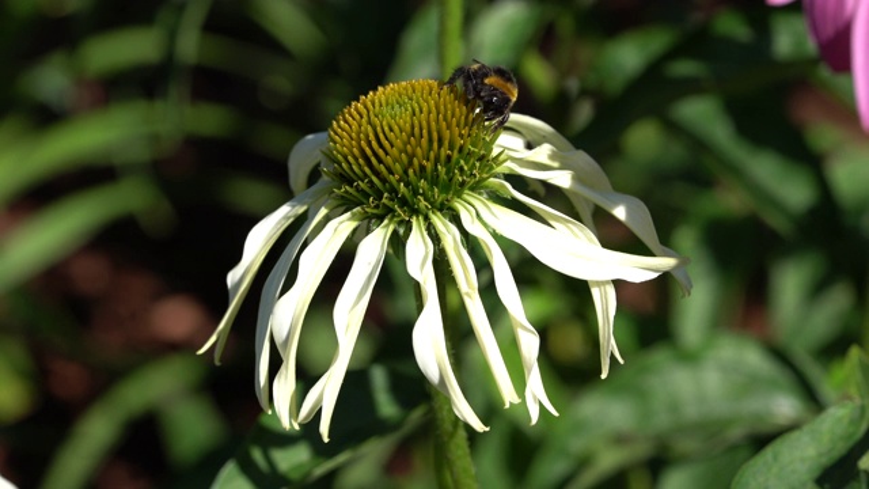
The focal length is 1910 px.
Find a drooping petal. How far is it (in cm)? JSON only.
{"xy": [348, 322], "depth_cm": 34.0}
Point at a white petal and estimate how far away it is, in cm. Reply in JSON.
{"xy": [515, 314], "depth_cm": 33.6}
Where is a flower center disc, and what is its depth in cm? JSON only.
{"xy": [409, 150], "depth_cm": 37.8}
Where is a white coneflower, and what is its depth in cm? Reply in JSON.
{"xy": [431, 215], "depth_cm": 36.7}
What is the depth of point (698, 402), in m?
0.45
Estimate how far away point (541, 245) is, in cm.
34.9
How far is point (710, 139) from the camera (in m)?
0.49
